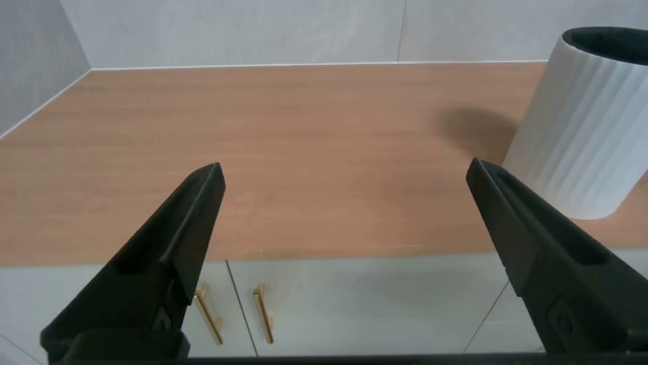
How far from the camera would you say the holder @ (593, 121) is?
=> 0.332 metres
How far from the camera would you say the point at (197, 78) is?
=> 0.744 metres
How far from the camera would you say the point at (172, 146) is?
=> 0.541 metres
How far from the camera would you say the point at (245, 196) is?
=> 0.449 metres
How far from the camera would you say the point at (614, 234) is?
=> 0.400 metres
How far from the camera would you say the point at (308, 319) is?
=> 0.492 metres
